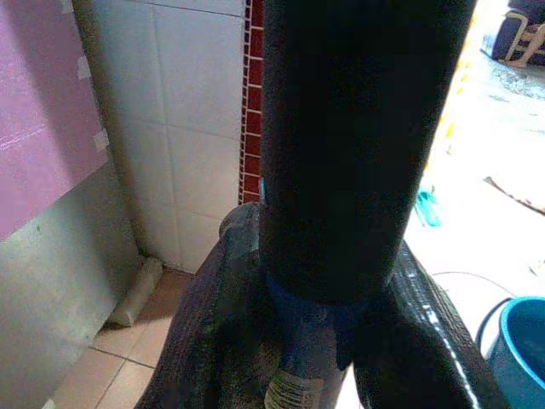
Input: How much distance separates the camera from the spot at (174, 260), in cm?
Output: 103.4
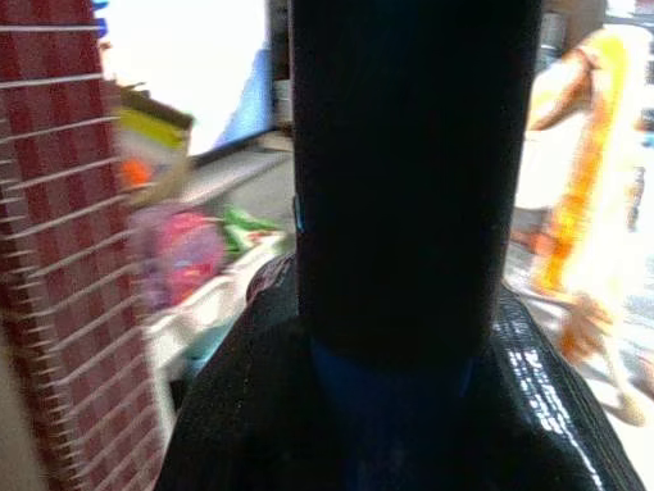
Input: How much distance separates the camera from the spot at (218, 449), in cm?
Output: 5.6
